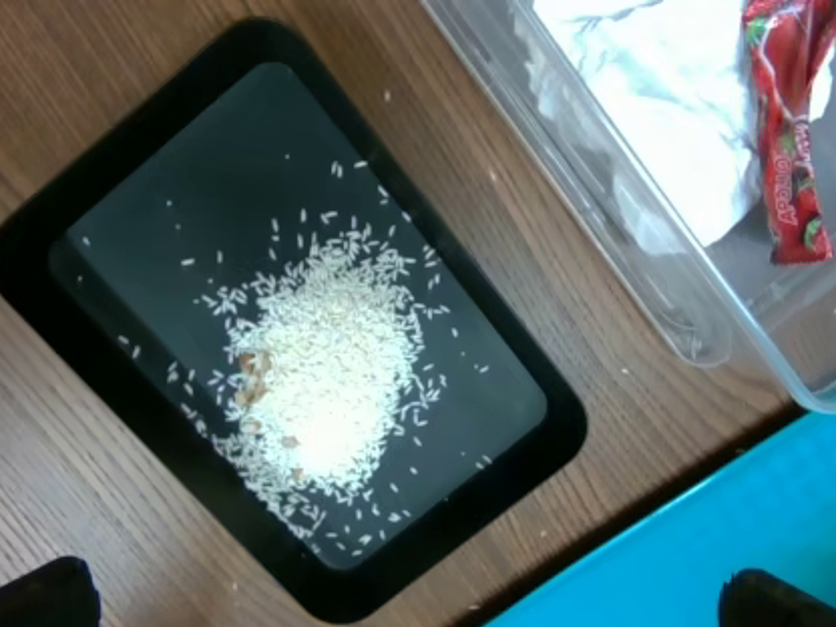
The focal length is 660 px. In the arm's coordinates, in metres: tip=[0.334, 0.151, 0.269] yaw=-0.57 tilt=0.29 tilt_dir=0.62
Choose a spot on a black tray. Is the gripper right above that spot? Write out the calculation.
Black tray: at (212, 169)
Going straight down, the gripper lands at: (359, 330)
Error right in the image ≈ -0.077 m
Error up in the image ≈ 0.086 m
Image right, in the arm's axes = (cos(yaw), sin(yaw)) = (cos(-0.57), sin(-0.57)) = (0.842, -0.540)
Image up, in the arm's axes = (-sin(yaw), cos(yaw)) = (0.540, 0.842)
Move = error right × image right + error up × image up = -0.077 × (0.842, -0.540) + 0.086 × (0.540, 0.842) = (-0.018, 0.114) m
New position = tip + move = (0.334, 0.151) + (-0.018, 0.114) = (0.316, 0.265) m
Length of the move = √((-0.018)² + 0.114²) = 0.115 m
Lined up (within 0.02 m)? 0.115 ≥ 0.02, so no
